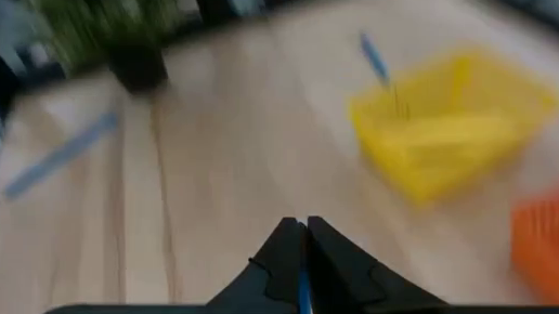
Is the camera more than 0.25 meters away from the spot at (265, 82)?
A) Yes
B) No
A
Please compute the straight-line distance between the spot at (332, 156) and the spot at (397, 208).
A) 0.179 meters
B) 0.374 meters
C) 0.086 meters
C
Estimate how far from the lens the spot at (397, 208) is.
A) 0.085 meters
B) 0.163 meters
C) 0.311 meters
C
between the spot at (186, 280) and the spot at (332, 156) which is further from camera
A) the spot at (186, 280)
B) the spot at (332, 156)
B
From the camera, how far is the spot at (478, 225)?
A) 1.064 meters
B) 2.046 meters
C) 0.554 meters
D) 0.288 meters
D
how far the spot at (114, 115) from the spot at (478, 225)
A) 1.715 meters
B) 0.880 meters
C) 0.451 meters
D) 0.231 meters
C
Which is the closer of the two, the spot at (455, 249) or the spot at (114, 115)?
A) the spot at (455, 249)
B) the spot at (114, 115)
A
